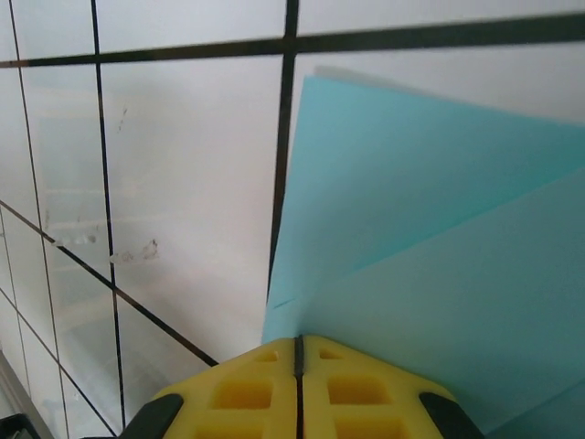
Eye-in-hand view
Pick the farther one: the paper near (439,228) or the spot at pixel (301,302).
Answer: The spot at pixel (301,302)
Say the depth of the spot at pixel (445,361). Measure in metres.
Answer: 0.071 metres
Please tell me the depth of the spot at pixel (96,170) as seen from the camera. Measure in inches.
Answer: 6.3 inches
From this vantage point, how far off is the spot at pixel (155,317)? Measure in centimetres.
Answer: 14.8 centimetres
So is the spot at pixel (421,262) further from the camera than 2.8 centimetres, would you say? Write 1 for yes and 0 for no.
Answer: 1
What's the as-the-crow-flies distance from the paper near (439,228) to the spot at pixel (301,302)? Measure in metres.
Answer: 0.041 metres
